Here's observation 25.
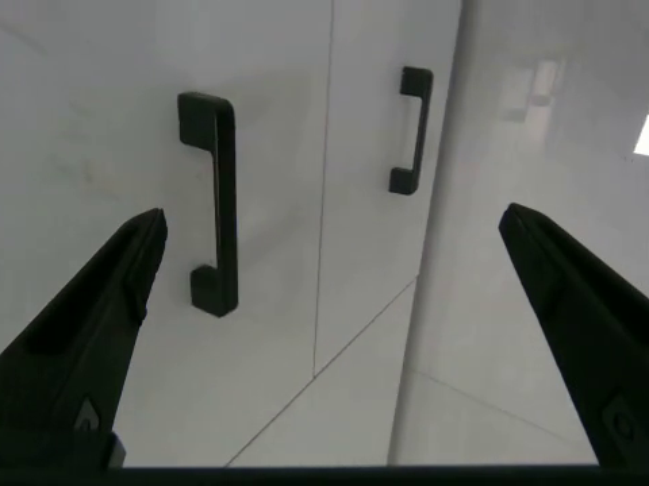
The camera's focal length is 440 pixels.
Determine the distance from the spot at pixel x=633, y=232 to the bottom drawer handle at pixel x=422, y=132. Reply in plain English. distance from the spot at pixel x=633, y=232 to the bottom drawer handle at pixel x=422, y=132 is roughly 267 millimeters
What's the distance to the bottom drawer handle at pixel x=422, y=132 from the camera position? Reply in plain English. In camera coordinates, the bottom drawer handle at pixel x=422, y=132 has a depth of 346 millimeters.
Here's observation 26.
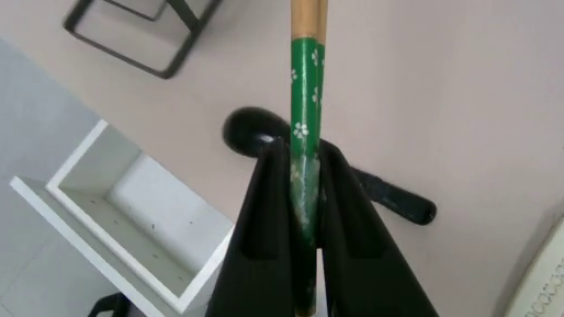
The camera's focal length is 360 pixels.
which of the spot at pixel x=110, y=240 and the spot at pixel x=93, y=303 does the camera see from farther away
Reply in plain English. Between the spot at pixel x=110, y=240 and the spot at pixel x=93, y=303, the object deeper in the scene is the spot at pixel x=93, y=303.
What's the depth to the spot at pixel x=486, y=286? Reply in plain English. Measured from the camera, the spot at pixel x=486, y=286 is 231 millimeters away.
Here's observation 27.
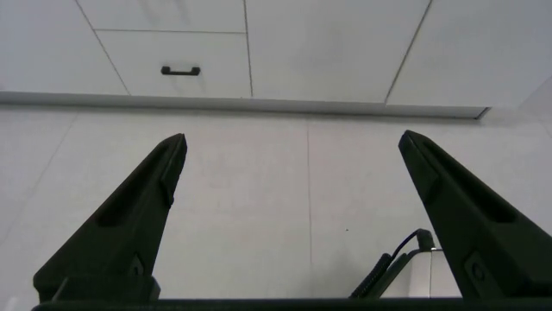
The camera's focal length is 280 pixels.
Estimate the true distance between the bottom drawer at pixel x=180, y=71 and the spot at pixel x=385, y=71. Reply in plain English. The actual distance between the bottom drawer at pixel x=180, y=71 and the spot at pixel x=385, y=71 is close to 518 millimeters.
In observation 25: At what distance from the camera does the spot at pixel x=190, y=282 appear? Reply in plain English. The estimated depth of the spot at pixel x=190, y=282 from the camera is 224 millimeters.
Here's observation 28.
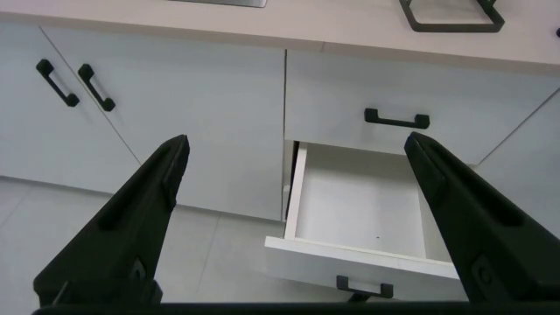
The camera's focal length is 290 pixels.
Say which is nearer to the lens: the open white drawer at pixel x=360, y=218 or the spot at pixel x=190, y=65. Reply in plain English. The nearer to the camera, of the open white drawer at pixel x=360, y=218 and the spot at pixel x=190, y=65, is the spot at pixel x=190, y=65.
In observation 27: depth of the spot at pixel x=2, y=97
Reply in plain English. Looking through the camera, the spot at pixel x=2, y=97 is about 859 millimeters away.
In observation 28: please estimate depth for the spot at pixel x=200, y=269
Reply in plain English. The estimated depth of the spot at pixel x=200, y=269 from the camera is 865 millimeters.
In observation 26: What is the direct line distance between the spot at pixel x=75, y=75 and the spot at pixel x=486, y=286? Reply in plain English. The spot at pixel x=75, y=75 and the spot at pixel x=486, y=286 are 355 millimeters apart.
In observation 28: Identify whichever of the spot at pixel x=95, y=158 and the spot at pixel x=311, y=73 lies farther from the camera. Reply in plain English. Of the two, the spot at pixel x=95, y=158 and the spot at pixel x=311, y=73, the farther is the spot at pixel x=95, y=158.
